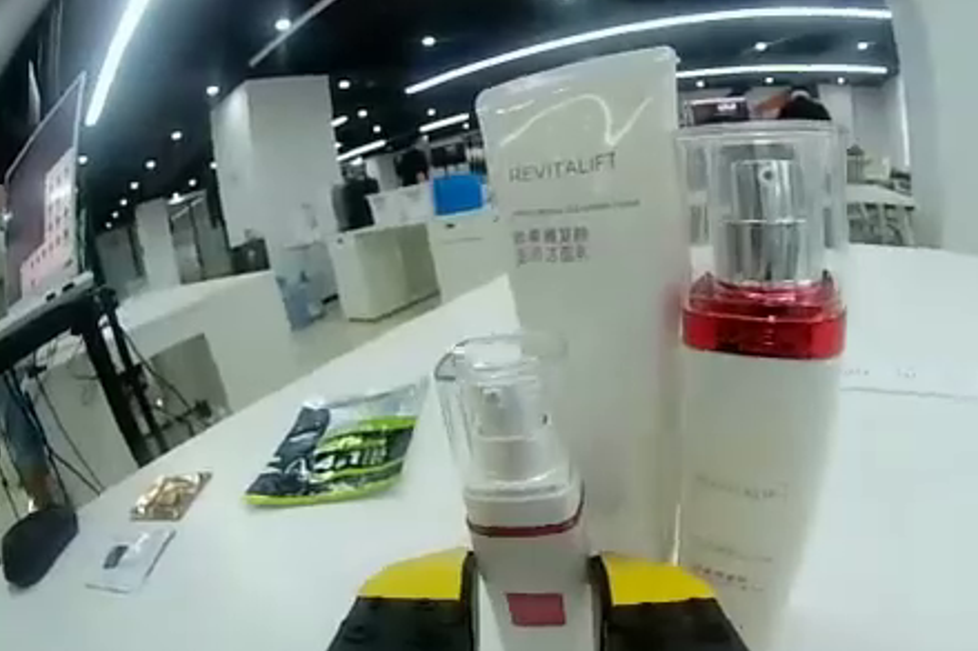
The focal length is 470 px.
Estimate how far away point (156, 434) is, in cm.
113.1
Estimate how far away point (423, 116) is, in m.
4.94
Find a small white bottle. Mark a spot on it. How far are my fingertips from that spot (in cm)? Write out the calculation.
Where the fingertips would meet: pixel (575, 542), depth ≈ 12.8 cm
Small white bottle: pixel (494, 378), depth ≈ 9.8 cm
Forward = object depth − fingertip depth = 9.8 − 12.8 = -3.0 cm
Right of the fingertips ≈ -2.0 cm
Down from the fingertips ≈ -4.9 cm
Distance = √(forward² + right² + down²) = √((-3.0)² + (-2.0)² + (-4.9)²) = 6.1 cm
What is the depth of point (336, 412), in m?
0.37
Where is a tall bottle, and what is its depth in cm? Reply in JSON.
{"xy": [765, 316], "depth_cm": 8.6}
